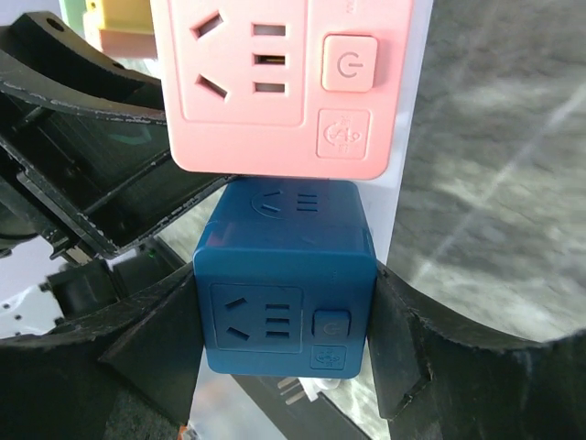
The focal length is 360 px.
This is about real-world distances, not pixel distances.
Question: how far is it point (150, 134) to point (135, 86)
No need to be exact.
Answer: 5 cm

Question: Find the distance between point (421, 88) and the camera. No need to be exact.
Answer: 16 cm

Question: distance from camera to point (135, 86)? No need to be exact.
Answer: 17 cm

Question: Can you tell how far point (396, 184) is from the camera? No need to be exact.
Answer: 19 cm

